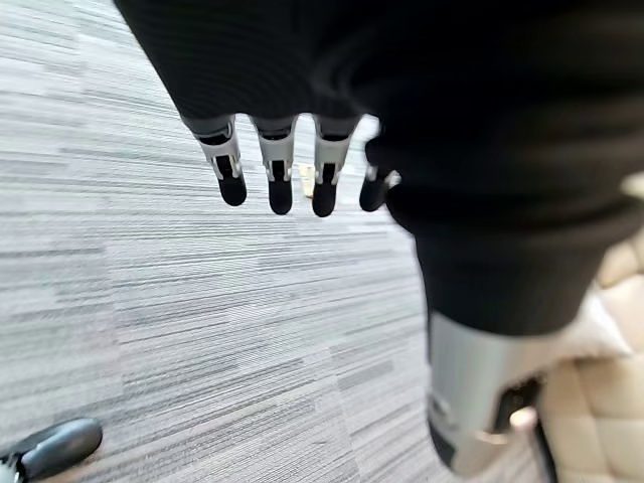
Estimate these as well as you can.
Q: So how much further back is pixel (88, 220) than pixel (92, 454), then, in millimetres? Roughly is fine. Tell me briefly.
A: It's 79 millimetres farther away.
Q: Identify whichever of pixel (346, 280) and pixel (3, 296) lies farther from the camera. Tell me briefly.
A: Pixel (346, 280) sits farther back.
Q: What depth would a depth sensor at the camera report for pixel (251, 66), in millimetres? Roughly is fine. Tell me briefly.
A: Approximately 67 millimetres.
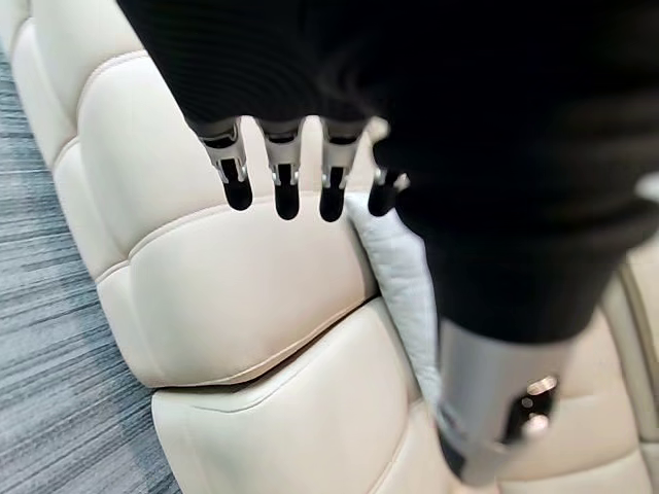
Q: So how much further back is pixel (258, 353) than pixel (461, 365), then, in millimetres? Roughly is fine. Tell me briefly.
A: It's 285 millimetres farther away.
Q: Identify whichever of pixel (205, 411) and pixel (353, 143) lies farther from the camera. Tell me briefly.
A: Pixel (205, 411) sits farther back.
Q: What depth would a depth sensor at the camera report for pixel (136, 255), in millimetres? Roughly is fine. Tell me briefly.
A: Approximately 388 millimetres.
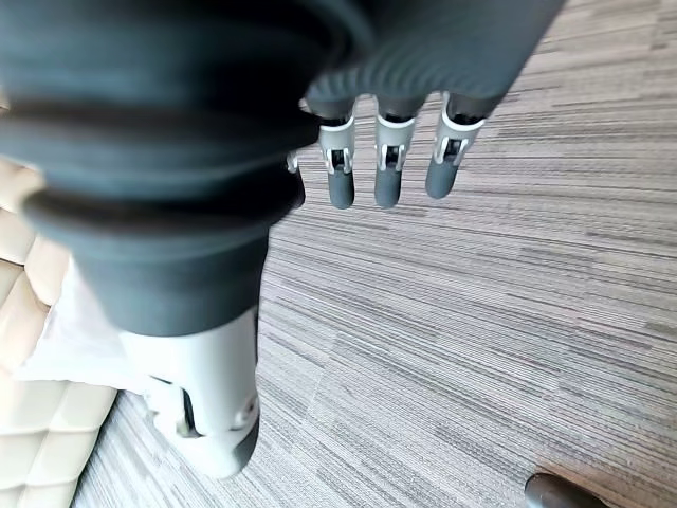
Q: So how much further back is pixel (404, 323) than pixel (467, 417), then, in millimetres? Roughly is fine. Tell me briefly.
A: It's 118 millimetres farther away.
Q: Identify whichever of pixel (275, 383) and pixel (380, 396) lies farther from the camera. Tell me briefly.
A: Pixel (275, 383) sits farther back.
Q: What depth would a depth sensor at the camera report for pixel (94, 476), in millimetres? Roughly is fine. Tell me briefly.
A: Approximately 1218 millimetres.
